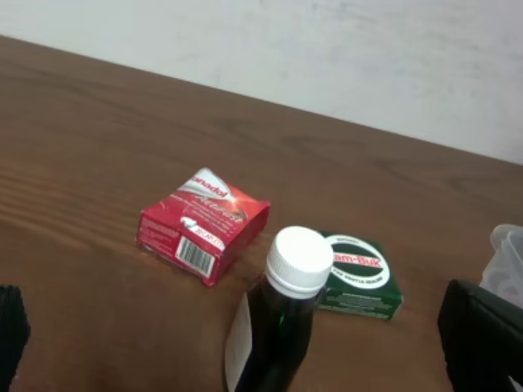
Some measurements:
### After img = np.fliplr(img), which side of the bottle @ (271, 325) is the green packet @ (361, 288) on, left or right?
left

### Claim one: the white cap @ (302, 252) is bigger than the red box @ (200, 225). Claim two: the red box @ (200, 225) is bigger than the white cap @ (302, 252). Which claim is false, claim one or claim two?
claim one

